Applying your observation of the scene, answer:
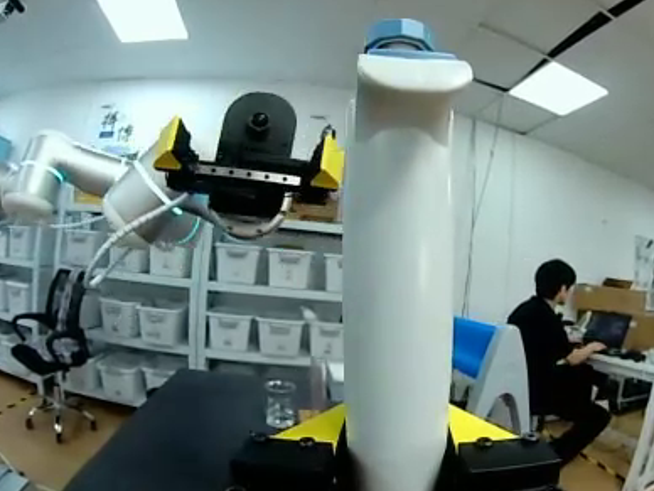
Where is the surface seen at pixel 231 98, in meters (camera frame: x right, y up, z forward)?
(-0.836, 1.220, 2.742)

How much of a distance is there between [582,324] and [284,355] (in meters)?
2.064

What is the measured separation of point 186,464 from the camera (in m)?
0.451

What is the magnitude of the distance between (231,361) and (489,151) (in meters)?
2.799

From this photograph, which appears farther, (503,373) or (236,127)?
(503,373)

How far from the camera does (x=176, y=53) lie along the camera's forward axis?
2382 millimetres

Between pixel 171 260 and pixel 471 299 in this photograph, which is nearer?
pixel 171 260

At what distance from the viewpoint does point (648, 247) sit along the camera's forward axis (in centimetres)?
310.9

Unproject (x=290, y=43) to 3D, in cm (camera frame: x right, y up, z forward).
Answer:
(-32.4, 145.2, 227.3)

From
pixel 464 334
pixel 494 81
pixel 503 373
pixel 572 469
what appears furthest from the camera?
pixel 494 81

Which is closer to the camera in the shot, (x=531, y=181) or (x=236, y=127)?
(x=236, y=127)

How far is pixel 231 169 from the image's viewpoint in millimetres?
274

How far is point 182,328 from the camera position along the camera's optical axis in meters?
2.130

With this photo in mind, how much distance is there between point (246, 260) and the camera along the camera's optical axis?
2.146m

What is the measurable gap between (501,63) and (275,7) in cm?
156.9

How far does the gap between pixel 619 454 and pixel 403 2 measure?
10.499ft

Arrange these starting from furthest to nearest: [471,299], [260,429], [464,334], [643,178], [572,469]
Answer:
[643,178]
[471,299]
[572,469]
[260,429]
[464,334]

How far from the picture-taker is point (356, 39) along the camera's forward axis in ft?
7.075

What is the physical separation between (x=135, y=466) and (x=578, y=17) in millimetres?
2527

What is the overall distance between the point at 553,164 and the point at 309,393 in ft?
11.218

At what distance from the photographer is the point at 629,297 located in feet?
8.729

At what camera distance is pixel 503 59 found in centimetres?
200.8

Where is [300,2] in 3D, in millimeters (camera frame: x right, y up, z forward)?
(-238, 1487, 1823)
